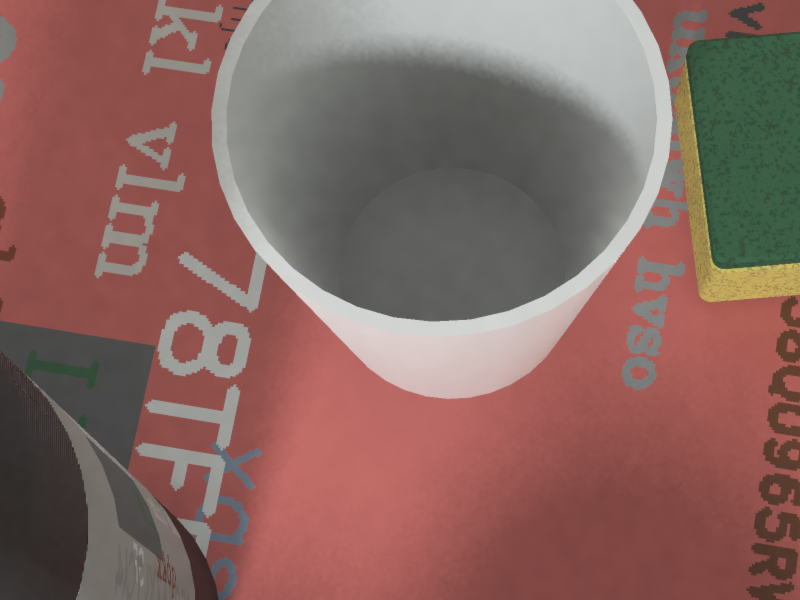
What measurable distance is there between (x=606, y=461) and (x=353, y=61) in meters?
0.120

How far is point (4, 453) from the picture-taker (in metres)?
0.252

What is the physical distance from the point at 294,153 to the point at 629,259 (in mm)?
102

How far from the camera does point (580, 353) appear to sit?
45.0 cm

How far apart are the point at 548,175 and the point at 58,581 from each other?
0.662ft

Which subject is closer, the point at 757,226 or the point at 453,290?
the point at 757,226

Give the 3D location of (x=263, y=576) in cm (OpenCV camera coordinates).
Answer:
(-3.4, 6.8, 43.8)

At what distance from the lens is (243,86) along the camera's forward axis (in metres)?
0.362

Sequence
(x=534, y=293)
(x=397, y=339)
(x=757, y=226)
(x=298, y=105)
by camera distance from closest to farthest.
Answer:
(x=397, y=339) → (x=298, y=105) → (x=757, y=226) → (x=534, y=293)

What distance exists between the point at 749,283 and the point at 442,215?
0.263 feet

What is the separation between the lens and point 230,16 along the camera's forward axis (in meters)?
0.481

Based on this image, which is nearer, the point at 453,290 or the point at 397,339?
the point at 397,339

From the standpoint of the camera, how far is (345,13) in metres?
0.383

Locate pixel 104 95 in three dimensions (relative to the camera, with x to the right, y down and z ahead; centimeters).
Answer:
(-8.0, -5.5, 47.6)

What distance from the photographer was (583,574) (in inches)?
17.08

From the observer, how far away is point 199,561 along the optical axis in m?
0.421

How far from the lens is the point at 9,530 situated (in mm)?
251
